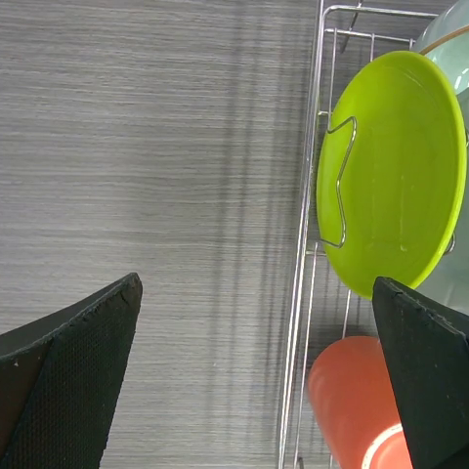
Q: Tapping the lime plate at (396,186) on its right edge sends it which way, toward the centre or away from the centre of the image?
A) toward the centre
B) away from the centre
A: A
Q: Splitting the photo down the middle, which half would be safe to throw away if the part of the lime plate at (396,186) is needed, right or left?
A) right
B) left
A: B
